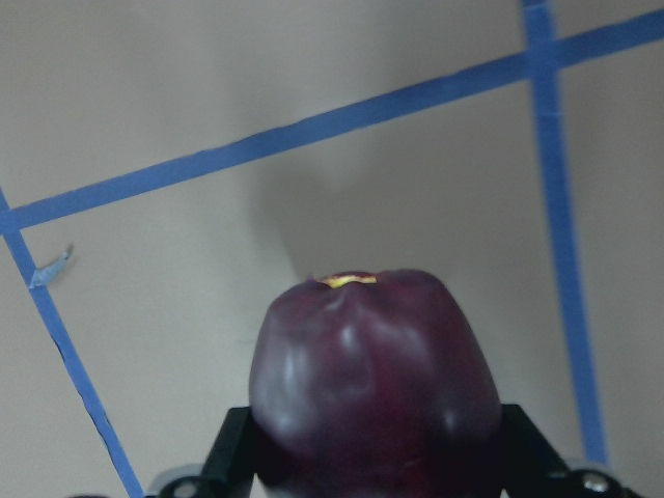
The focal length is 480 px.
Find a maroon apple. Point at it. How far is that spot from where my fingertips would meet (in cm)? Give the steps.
Where the fingertips would meet: pixel (372, 423), depth ~ 16.0 cm
Maroon apple: pixel (375, 402), depth ~ 12.3 cm
Forward = object depth - fingertip depth = 12.3 - 16.0 = -3.7 cm
Right of the fingertips ~ -0.2 cm
Down from the fingertips ~ -1.9 cm
Distance = sqrt(forward**2 + right**2 + down**2) = sqrt((-3.7)**2 + (-0.2)**2 + (-1.9)**2) = 4.2 cm
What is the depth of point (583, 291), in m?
0.201
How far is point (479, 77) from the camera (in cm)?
18.0
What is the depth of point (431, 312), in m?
0.139
